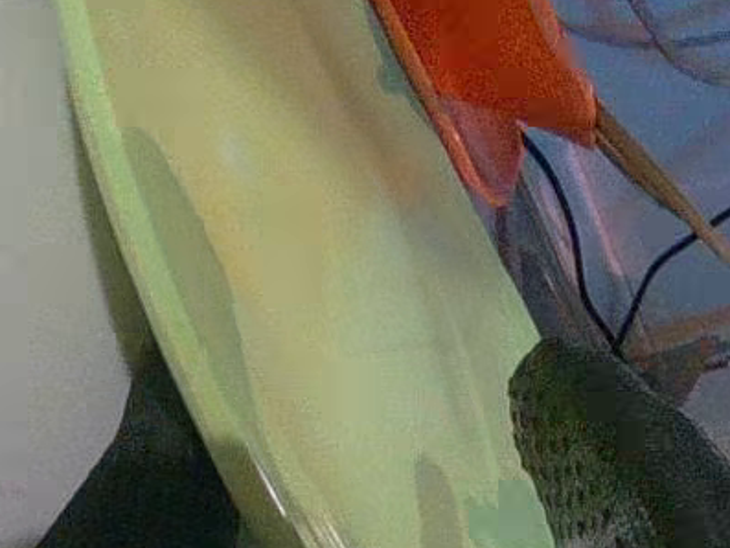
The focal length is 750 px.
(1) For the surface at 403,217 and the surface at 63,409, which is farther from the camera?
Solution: surface at 403,217
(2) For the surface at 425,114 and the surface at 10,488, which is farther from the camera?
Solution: surface at 425,114
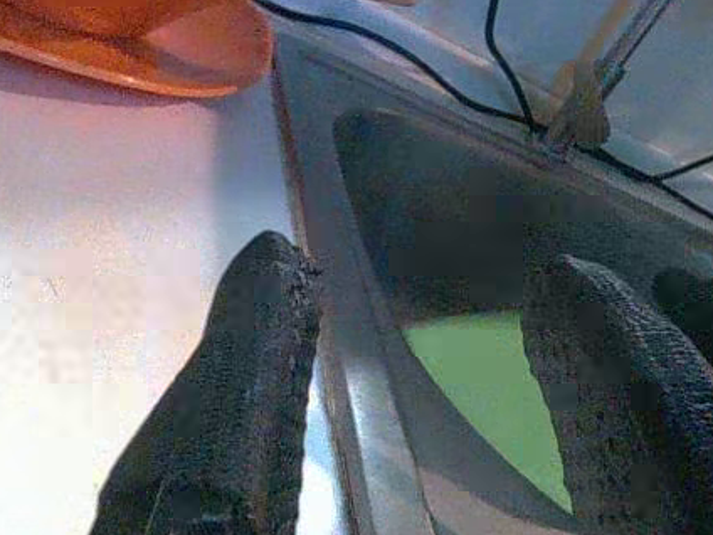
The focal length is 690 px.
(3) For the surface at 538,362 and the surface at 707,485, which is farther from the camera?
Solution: surface at 538,362
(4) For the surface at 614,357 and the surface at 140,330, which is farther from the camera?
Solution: surface at 140,330
